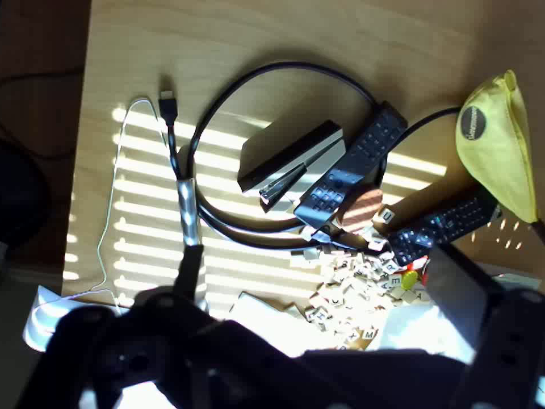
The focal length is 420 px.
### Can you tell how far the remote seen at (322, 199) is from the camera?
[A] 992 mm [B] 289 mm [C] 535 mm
C

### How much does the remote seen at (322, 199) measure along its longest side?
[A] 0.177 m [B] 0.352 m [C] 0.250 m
A

